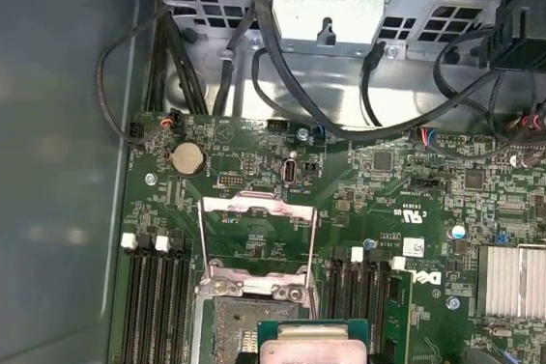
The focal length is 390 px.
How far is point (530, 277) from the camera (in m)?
0.224
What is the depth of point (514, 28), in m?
0.170
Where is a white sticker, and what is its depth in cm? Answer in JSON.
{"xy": [413, 244], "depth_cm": 23.9}
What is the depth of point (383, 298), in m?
0.231
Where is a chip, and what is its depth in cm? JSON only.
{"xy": [474, 177], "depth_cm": 24.1}
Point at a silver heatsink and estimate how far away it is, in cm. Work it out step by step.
Location: (518, 277)
Edge pixels: (517, 316), (521, 248)
Apparent span = √((521 − 517)² + (316 − 248)²) = 68 px
Real span ≈ 4.0 cm
Depth = focal length × real span ÷ apparent span = 390 × 4.0 ÷ 68 = 22.9 cm
